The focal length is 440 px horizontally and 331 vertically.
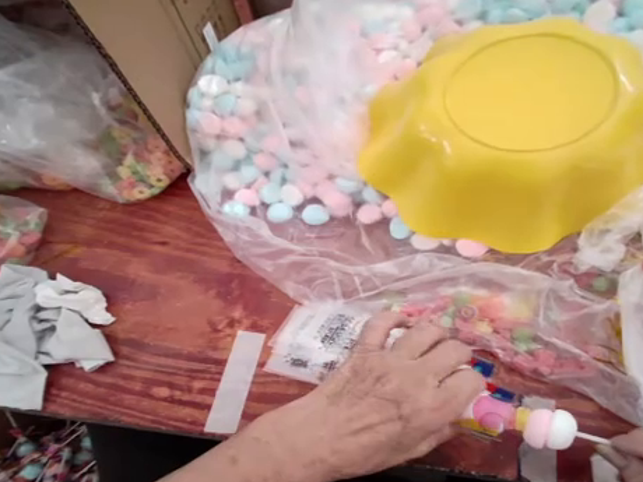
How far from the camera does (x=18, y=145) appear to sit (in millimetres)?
384

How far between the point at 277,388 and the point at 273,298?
10.0 centimetres

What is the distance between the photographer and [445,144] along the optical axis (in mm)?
314

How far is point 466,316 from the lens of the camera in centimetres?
33.2

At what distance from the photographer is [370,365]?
249 mm

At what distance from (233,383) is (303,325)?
8.1 cm

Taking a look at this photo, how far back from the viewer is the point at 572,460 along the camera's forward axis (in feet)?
0.87

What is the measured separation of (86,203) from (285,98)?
25.8 cm

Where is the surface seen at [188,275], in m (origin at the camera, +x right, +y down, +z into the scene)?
(-0.121, 0.045, 0.413)

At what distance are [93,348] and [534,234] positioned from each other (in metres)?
0.37

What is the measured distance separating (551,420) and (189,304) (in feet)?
1.00

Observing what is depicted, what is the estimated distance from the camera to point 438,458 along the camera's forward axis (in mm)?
280

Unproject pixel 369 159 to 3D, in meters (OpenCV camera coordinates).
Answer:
(0.042, -0.088, 0.376)

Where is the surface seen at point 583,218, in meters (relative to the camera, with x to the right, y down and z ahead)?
(0.198, -0.021, 0.321)

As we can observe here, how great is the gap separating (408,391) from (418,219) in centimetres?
19.7

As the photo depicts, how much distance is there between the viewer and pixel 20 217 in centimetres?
45.3

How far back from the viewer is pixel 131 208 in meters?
0.48

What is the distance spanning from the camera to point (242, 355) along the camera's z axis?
352 millimetres
